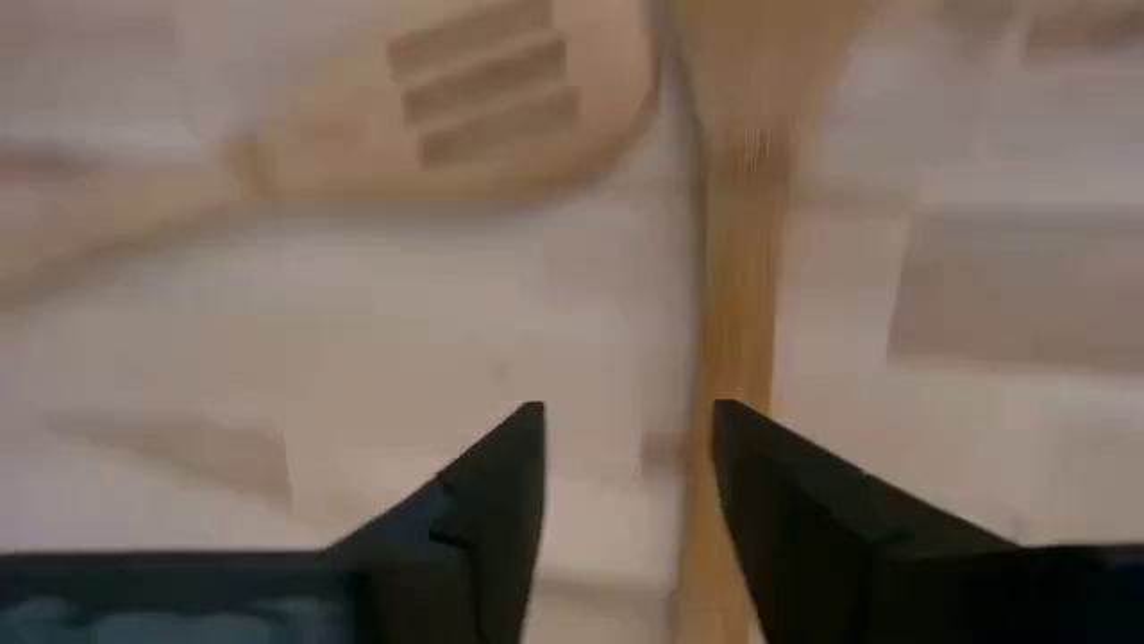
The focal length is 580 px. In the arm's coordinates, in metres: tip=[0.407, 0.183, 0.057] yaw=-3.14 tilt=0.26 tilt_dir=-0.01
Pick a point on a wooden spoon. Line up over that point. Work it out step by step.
Wooden spoon: at (740, 269)
Where the gripper would land: (677, 314)
Gap right in the picture ≈ 0.017 m
Gap up in the picture ≈ 0.015 m
Picture right, in the arm's axes = (cos(yaw), sin(yaw)) = (cos(-3.14), sin(-3.14)) = (-1.000, -0.002)
Picture up, in the arm's axes = (-sin(yaw), cos(yaw)) = (0.002, -1.000)
Move = gap right × picture right + gap up × picture up = 0.017 × (-1.000, -0.002) + 0.015 × (0.002, -1.000) = (-0.017, -0.015) m
Goal = tip + move = (0.407, 0.183) + (-0.017, -0.015) = (0.390, 0.168) m
Distance to move = √((-0.017)² + (-0.015)²) = 0.023 m
Already lined up (within 0.02 m)? 0.023 ≥ 0.02, so no
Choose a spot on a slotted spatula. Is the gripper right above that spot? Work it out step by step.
Slotted spatula: at (474, 90)
Where the gripper would land: (677, 314)
Gap right in the picture ≈ -0.056 m
Gap up in the picture ≈ 0.059 m
Picture right, in the arm's axes = (cos(yaw), sin(yaw)) = (cos(-3.14), sin(-3.14)) = (-1.000, -0.002)
Picture up, in the arm's axes = (-sin(yaw), cos(yaw)) = (0.002, -1.000)
Move = gap right × picture right + gap up × picture up = -0.056 × (-1.000, -0.002) + 0.059 × (0.002, -1.000) = (0.056, -0.059) m
Goal = tip + move = (0.407, 0.183) + (0.056, -0.059) = (0.463, 0.124) m
Distance to move = √(0.056² + (-0.059)²) = 0.081 m
Lined up (within 0.02 m)? 0.081 ≥ 0.02, so no
